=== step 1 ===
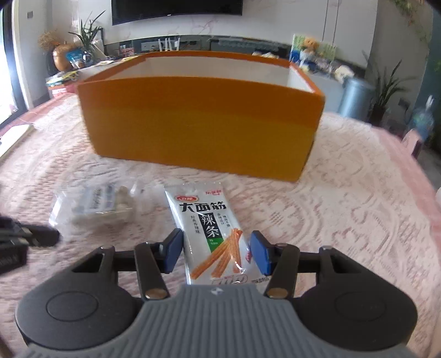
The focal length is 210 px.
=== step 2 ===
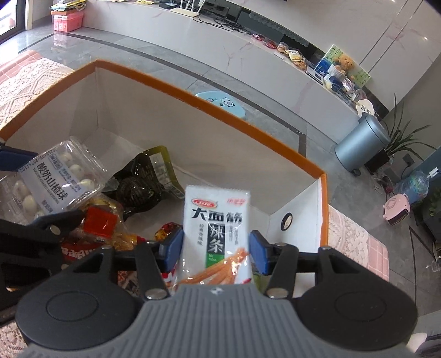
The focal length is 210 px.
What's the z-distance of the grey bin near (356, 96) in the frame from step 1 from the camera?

1.131 metres

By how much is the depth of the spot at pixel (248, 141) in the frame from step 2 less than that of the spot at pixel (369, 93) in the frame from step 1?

0.860 metres

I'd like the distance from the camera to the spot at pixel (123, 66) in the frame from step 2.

0.183 metres

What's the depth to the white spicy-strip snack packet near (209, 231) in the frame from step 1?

0.139 metres

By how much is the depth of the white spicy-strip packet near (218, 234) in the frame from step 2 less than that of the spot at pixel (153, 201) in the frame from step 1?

0.075 metres

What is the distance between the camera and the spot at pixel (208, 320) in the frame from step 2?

0.048 metres

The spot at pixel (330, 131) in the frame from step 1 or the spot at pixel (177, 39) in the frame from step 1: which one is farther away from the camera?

the spot at pixel (177, 39) in the frame from step 1

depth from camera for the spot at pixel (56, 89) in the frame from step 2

0.139 metres

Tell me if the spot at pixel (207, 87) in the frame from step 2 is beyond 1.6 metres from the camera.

no

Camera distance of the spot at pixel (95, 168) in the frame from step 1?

0.250 metres

